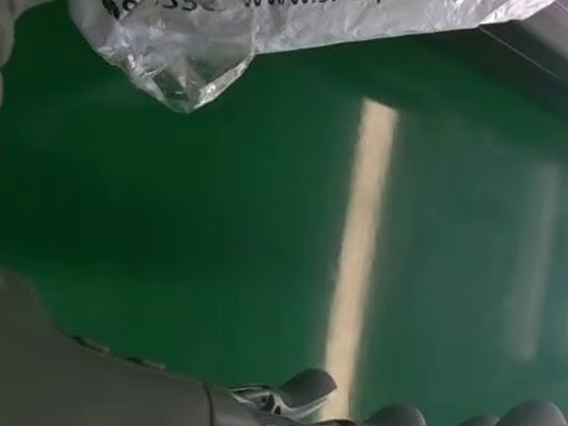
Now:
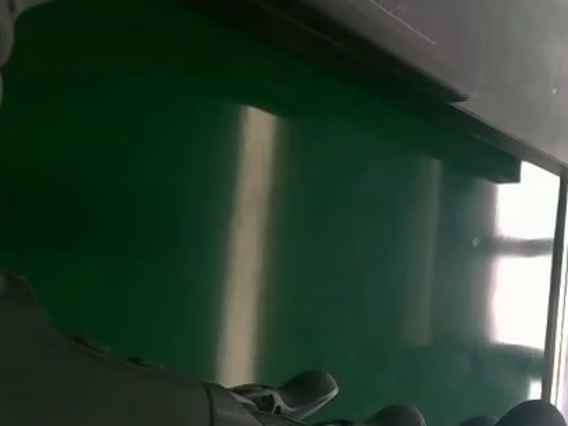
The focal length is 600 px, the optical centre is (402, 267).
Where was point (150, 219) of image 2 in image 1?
[256, 216]
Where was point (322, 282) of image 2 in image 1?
[437, 297]
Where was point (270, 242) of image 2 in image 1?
[383, 249]
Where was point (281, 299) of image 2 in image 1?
[391, 313]
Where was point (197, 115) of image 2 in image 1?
[315, 103]
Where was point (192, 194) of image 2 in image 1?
[303, 191]
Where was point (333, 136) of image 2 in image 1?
[462, 134]
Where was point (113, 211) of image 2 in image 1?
[217, 205]
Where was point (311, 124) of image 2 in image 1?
[439, 119]
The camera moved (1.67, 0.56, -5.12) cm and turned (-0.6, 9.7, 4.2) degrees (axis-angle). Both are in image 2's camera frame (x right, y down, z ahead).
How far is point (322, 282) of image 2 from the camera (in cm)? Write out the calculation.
Same point in image 1: (437, 297)
Lens distortion: small
Without the rotation = (437, 297) rotated by (0.6, -9.7, -4.2) degrees = (337, 292)
Parallax in x = 337 - 322 = 15 px
Pixels from centre = 337 - 402 = -65 px
Depth = (focal length · move right - pixels from centre · move ahead) / parallax = (600 · 1.67 - (-65) · (-5.12)) / 15 = (1002 - 332.8) / 15 = 669.2 / 15 = 44.6 cm
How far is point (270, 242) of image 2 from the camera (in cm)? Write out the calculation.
Same point in image 1: (383, 249)
Lens distortion: small
Without the rotation = (383, 249) rotated by (0.6, -9.7, -4.2) degrees = (278, 248)
Parallax in x = 278 - 270 = 8 px, too small to triangulate
Estimated depth ≈ 40.6 cm
